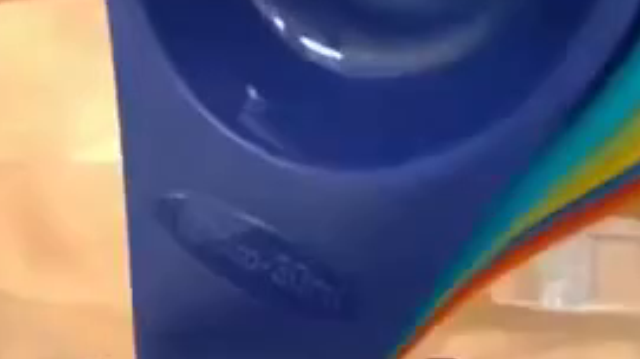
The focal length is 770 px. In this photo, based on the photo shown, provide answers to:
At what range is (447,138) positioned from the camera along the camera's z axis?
82 mm

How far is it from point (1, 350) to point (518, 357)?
0.18 meters

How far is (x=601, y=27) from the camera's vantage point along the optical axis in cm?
7.2

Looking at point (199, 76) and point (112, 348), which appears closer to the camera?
point (199, 76)

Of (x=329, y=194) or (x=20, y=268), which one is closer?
(x=329, y=194)

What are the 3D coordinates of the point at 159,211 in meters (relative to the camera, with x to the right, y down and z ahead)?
(-0.021, 0.004, 0.098)

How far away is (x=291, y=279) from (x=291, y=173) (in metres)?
0.01

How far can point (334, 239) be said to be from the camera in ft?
0.29

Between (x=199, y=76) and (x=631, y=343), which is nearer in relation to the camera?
(x=199, y=76)

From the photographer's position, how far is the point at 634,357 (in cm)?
15.5

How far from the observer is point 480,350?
16.9cm

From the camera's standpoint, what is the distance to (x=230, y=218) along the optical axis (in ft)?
0.31

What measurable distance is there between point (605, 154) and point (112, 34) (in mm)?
56

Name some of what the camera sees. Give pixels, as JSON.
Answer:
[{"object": "measuring cups", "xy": [381, 116]}]

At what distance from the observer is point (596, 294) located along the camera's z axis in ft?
0.51

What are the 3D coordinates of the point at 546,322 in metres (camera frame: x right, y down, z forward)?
(0.045, 0.029, 0.161)

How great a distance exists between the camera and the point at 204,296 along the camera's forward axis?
0.10 metres

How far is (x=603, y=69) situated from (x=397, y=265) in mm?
28
